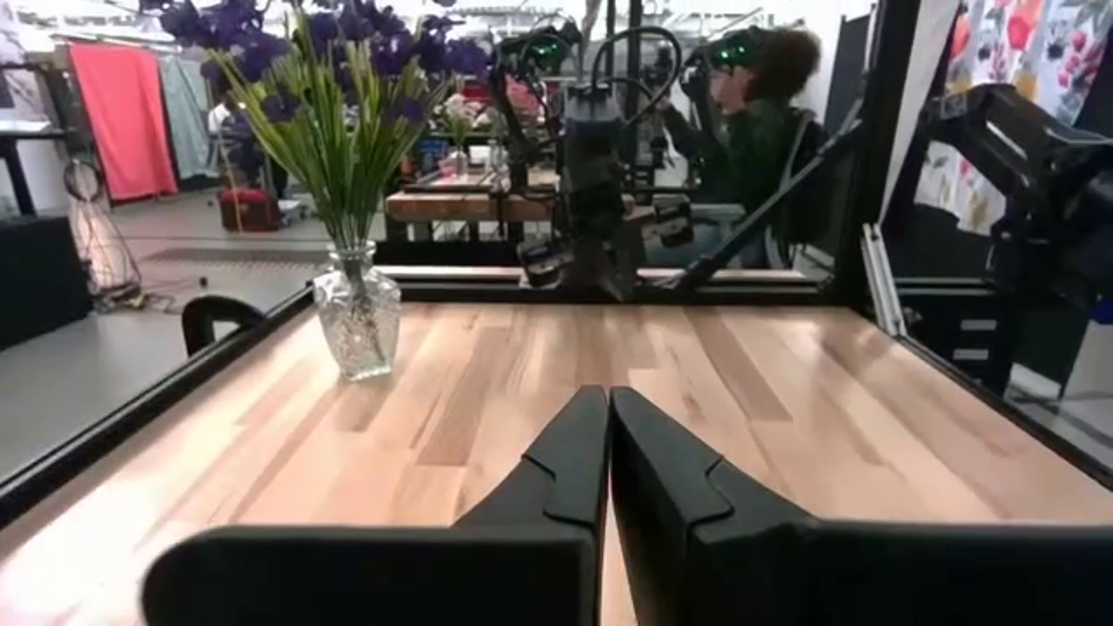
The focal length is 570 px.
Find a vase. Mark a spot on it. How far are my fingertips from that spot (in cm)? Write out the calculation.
Where the fingertips would meet: pixel (612, 416), depth ≈ 11.0 cm
Vase: pixel (357, 296), depth ≈ 52.0 cm
Forward = object depth - fingertip depth = 52.0 - 11.0 = 41.0 cm
Right of the fingertips ≈ -19.7 cm
Down from the fingertips ≈ -3.9 cm
Straight-line distance = √(forward² + right² + down²) = √(41.0² + (-19.7)² + (-3.9)²) = 45.7 cm
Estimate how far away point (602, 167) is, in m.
0.56
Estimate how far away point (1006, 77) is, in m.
2.56
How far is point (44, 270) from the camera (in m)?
2.94
